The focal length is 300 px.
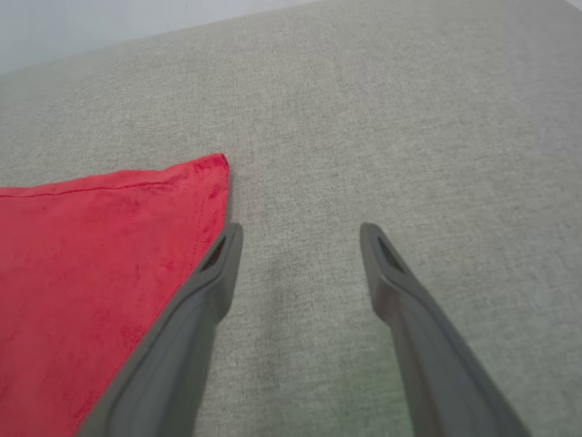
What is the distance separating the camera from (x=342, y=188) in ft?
0.511

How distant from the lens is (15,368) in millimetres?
127

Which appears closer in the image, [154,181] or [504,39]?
[154,181]

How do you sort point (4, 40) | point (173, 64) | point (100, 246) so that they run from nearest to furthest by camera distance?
point (100, 246) → point (173, 64) → point (4, 40)

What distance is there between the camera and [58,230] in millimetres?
163

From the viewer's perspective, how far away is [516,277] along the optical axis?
124 mm

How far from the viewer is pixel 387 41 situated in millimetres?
227

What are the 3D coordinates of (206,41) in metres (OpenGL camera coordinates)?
(-0.080, 0.167, -0.277)

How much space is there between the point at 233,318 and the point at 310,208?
64 mm

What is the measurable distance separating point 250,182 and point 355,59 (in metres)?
0.132

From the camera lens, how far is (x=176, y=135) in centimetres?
19.6

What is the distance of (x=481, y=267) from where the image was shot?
127mm

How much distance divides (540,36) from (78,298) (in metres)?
0.351

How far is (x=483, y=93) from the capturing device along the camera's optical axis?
7.17 inches

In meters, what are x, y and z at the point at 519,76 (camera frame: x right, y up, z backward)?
(0.153, 0.095, -0.188)

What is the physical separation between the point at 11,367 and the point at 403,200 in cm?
19.6

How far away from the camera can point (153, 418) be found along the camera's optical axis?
5.4cm

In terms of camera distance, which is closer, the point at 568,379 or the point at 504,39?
the point at 568,379

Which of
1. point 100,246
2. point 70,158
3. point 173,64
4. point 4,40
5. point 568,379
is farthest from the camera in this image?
point 4,40

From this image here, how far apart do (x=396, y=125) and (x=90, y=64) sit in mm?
306

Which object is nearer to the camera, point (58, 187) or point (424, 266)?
point (424, 266)

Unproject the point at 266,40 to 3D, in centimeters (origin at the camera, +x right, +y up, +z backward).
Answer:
(-2.1, 15.5, -25.5)

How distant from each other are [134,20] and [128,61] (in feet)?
0.782
